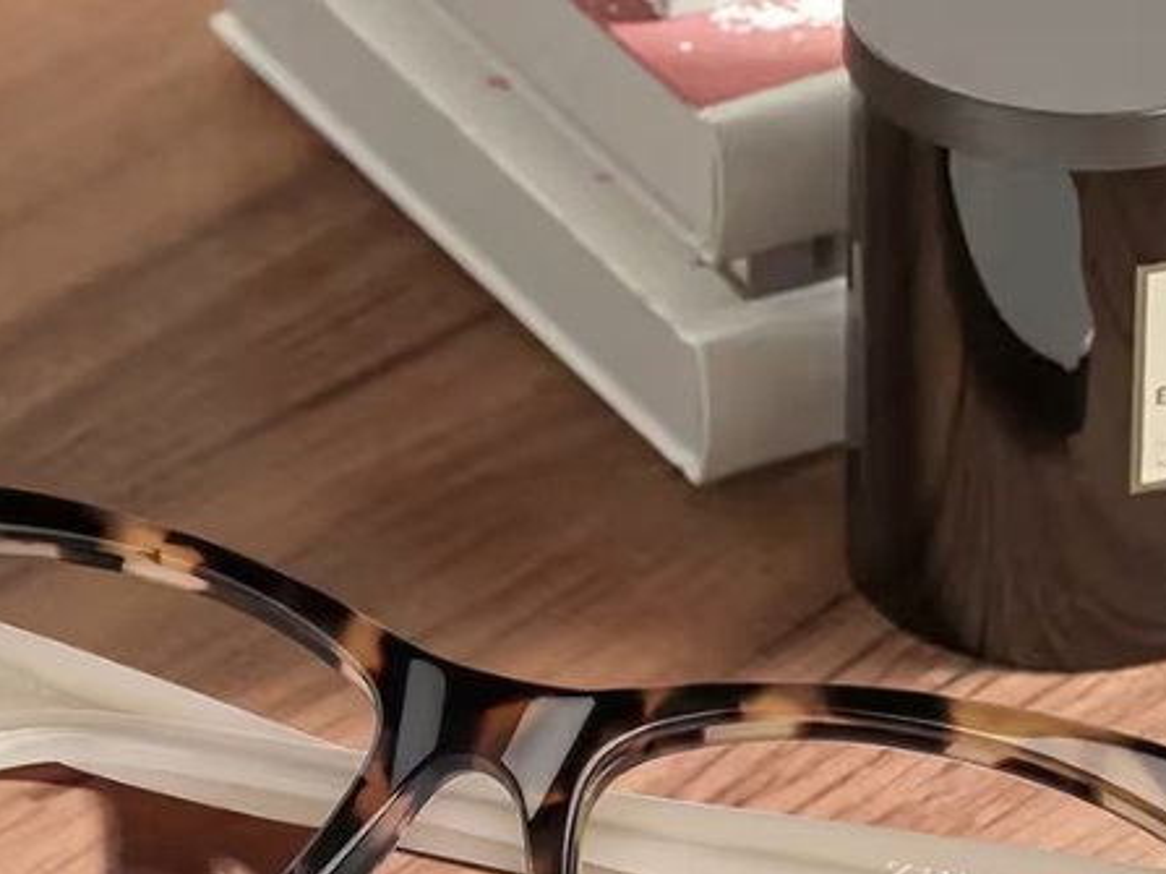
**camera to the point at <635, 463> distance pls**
41.0 centimetres

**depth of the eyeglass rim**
36.6 centimetres

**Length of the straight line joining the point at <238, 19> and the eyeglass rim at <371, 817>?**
12.0 centimetres

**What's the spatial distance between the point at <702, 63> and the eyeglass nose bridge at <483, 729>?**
6.4 centimetres

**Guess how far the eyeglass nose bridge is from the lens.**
36.9 centimetres

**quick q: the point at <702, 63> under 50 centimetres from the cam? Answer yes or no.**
yes

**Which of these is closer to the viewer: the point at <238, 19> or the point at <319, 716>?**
the point at <319, 716>

